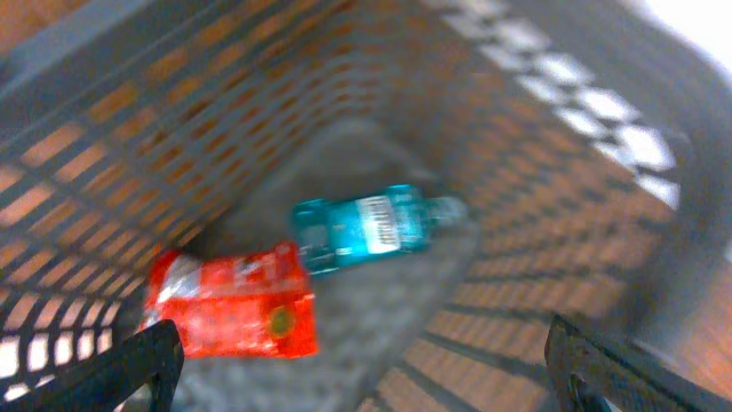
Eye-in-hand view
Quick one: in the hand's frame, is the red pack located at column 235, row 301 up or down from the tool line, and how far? Down by 15.8 centimetres.
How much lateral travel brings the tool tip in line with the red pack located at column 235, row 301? Left by 12.2 centimetres.
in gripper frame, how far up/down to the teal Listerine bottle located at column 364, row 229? Down by 11.2 centimetres.
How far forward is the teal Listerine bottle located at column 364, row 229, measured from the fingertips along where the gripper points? 25.3 centimetres.
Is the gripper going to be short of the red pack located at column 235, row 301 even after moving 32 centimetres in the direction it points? Nope.
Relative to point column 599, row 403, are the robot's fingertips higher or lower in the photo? Higher.
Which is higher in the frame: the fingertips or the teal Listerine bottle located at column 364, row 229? The teal Listerine bottle located at column 364, row 229.
